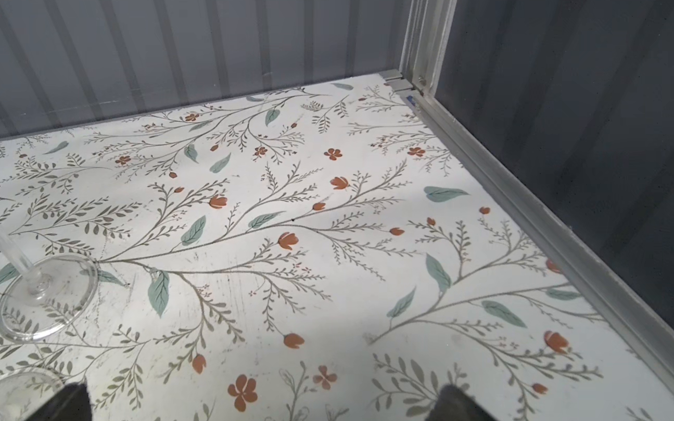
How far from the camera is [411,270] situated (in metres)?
0.25

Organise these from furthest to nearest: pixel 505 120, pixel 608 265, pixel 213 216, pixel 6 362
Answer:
pixel 505 120 → pixel 608 265 → pixel 213 216 → pixel 6 362

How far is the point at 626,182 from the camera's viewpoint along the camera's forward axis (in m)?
0.30

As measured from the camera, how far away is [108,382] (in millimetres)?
181

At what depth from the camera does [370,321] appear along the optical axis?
22.4cm

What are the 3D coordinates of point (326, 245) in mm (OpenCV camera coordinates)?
(-10, 24, 262)

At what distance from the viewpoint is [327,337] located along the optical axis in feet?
0.70

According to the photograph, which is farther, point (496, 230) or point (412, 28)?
point (412, 28)

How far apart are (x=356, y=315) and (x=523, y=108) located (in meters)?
0.26

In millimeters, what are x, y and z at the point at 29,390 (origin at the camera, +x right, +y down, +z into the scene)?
(-178, 99, 172)

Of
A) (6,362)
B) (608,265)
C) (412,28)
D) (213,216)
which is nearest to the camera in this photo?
(6,362)

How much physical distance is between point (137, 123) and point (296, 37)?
219 millimetres

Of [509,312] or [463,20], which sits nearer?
[509,312]

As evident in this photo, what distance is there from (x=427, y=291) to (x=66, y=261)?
262mm

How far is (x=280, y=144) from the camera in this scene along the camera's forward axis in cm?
34.7

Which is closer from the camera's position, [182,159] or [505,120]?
[182,159]

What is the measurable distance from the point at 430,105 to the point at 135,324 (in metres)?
0.41

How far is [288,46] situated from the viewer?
1.429ft

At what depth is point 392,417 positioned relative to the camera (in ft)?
0.62

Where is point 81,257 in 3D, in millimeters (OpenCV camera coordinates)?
(-198, 34, 237)

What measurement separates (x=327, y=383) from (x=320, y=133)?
234 millimetres

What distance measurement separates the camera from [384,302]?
23.4 centimetres

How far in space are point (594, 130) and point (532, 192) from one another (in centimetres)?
8.0
